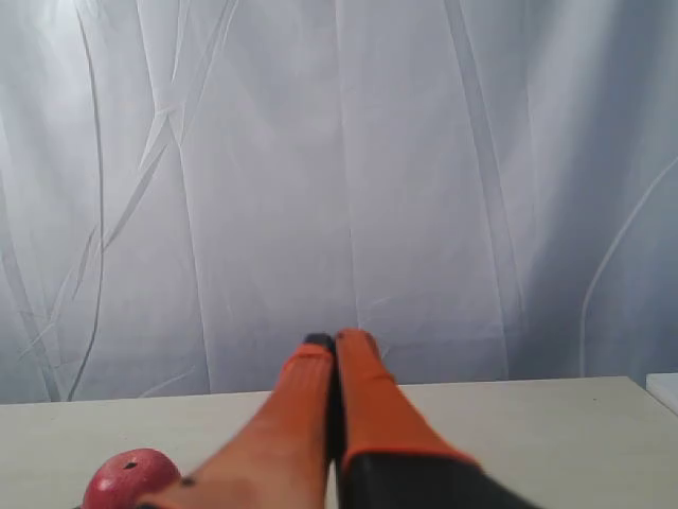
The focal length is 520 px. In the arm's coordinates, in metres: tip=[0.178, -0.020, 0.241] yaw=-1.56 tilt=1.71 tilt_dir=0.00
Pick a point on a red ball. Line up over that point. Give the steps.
Red ball: pixel (128, 478)
Where the gripper would land: below the image
Gap right in the image ≈ -0.180 m
Gap up in the image ≈ 0.263 m
Image right, in the arm's axes = (cos(yaw), sin(yaw)) = (cos(-1.56), sin(-1.56)) = (0.011, -1.000)
Image up, in the arm's axes = (-sin(yaw), cos(yaw)) = (1.000, 0.011)
Move = gap right · image right + gap up · image up = -0.180 · (0.011, -1.000) + 0.263 · (1.000, 0.011) = (0.261, 0.183) m
New position = tip + move = (0.178, -0.020) + (0.261, 0.183) = (0.439, 0.163) m
Distance to move = √(0.261² + 0.183²) = 0.319 m
Lined up already (within 0.02 m)? 0.319 ≥ 0.02, so no
